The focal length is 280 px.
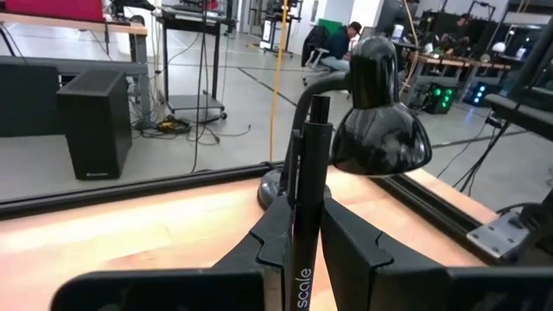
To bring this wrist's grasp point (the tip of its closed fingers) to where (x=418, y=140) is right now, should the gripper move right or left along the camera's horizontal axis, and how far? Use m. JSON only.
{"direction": "right", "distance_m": 0.160}

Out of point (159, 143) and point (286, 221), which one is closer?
point (286, 221)

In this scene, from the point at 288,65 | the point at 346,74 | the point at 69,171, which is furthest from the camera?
the point at 288,65

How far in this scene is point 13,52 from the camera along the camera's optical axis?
2.221 metres

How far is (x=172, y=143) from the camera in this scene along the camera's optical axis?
2370 millimetres

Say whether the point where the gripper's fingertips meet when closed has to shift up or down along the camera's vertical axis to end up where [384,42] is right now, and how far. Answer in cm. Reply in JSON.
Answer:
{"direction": "up", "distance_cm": 15.4}

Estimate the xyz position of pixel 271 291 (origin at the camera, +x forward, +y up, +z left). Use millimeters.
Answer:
(40, -19, 1)

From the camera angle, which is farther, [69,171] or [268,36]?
[268,36]

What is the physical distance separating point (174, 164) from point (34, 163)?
872mm

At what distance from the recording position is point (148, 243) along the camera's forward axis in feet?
1.195

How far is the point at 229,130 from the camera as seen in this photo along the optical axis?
2782 mm

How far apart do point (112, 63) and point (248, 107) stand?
5.198 ft

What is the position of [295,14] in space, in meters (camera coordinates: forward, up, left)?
(6.095, 3.155, -0.376)

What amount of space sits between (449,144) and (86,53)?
418.0 cm

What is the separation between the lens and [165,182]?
0.452 m

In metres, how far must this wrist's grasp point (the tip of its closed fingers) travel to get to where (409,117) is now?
0.284

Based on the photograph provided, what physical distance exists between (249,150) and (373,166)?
7.146 feet

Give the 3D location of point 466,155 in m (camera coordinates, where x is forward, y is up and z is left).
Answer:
(3.209, 0.038, -2.168)

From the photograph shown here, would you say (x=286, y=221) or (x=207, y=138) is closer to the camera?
(x=286, y=221)

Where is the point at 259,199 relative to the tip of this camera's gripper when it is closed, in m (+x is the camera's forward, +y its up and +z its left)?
(0.363, -0.050, 0.042)

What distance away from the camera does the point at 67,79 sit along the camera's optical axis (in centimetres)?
211.0

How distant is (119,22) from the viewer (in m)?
2.186

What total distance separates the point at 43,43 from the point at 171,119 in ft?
5.436

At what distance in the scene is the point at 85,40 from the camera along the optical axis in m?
3.238

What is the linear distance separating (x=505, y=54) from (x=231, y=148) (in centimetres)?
523.6

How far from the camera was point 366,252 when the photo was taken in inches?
2.52

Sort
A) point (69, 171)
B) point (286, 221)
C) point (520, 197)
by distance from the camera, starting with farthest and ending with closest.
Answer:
1. point (520, 197)
2. point (69, 171)
3. point (286, 221)
